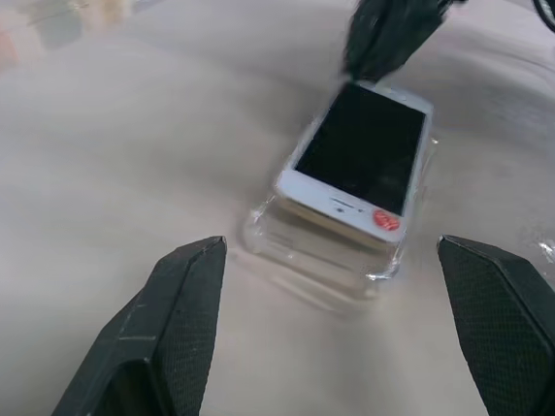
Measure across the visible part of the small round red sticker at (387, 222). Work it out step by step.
Real size ~ 1.1 cm
Edge pixels: (374, 214), (398, 228)
Size in pixels = sqrt((398 - 374)**2 + (228 - 214)**2) = 28 px
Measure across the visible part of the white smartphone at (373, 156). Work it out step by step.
Real size ~ 5.4 cm
Edge pixels: (309, 128), (419, 177)
Size in pixels = sqrt((419 - 309)**2 + (177 - 128)**2) = 120 px
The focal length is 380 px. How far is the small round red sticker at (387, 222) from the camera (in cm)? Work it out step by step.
Depth = focal length * real size / size in pixels = 380 * 1.1 / 28 = 14.9 cm
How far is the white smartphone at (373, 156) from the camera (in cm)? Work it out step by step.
Depth = focal length * real size / size in pixels = 380 * 5.4 / 120 = 17.1 cm
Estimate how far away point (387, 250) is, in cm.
15.0
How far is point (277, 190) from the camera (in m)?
0.147
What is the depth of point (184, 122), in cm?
18.5
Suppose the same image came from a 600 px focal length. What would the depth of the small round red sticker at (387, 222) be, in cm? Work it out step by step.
Depth = focal length * real size / size in pixels = 600 * 1.1 / 28 = 23.6 cm
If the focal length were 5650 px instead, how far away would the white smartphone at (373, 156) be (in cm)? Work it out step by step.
Depth = focal length * real size / size in pixels = 5650 * 5.4 / 120 = 254.3 cm
